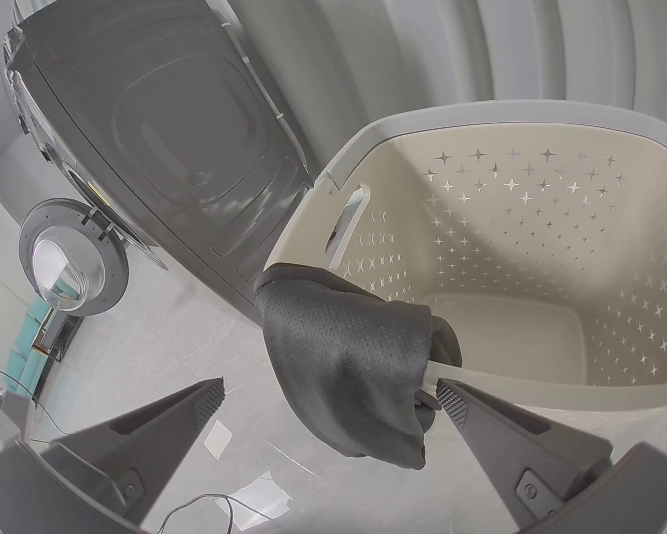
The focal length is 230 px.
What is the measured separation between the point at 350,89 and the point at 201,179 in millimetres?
426

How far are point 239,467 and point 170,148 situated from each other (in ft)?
2.054

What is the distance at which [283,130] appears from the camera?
48.2cm

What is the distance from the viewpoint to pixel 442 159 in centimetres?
24.0

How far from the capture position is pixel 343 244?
214 mm

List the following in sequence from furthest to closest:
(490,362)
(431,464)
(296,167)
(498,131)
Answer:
(296,167), (490,362), (431,464), (498,131)

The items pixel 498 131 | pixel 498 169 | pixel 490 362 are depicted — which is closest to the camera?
pixel 498 131

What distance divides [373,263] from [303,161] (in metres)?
0.416

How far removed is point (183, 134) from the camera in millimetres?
303

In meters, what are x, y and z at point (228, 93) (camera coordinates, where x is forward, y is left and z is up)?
(0.351, 0.204, 0.343)

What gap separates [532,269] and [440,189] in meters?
0.205

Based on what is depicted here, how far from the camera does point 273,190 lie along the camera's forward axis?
1.594ft

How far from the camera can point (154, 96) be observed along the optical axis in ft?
0.802

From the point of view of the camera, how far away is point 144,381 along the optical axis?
25.37 inches

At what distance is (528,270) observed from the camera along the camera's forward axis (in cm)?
29.6

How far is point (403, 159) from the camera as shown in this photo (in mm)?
254

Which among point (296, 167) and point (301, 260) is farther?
point (296, 167)

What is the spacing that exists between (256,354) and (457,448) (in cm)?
48.1

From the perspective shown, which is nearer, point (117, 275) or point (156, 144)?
point (156, 144)

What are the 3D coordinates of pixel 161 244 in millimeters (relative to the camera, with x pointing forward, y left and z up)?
(307, 276, 36)

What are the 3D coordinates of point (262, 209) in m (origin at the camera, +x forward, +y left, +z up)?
(0.467, 0.153, 0.125)

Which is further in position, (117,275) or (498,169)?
(117,275)

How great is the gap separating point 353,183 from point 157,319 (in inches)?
43.91
